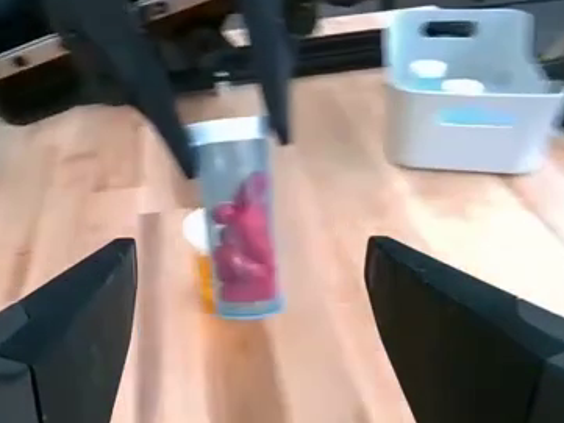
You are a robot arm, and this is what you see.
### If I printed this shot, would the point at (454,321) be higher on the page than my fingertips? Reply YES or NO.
NO

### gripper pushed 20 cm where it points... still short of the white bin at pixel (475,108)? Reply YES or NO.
YES

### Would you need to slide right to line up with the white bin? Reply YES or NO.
YES

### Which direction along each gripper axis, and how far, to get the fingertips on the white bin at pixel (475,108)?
right: 20.2 cm, down: 4.0 cm, forward: 30.3 cm

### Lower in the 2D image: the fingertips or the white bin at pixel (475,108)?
the fingertips

